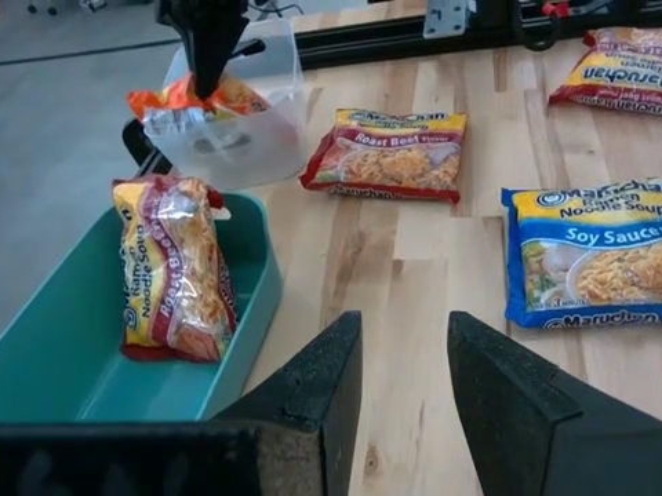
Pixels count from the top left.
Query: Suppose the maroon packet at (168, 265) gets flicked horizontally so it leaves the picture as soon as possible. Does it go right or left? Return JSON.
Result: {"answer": "left"}
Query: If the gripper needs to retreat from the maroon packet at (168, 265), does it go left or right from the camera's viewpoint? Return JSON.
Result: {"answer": "right"}
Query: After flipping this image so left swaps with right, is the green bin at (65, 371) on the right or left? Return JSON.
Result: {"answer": "right"}
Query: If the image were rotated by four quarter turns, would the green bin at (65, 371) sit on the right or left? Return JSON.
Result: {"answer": "left"}
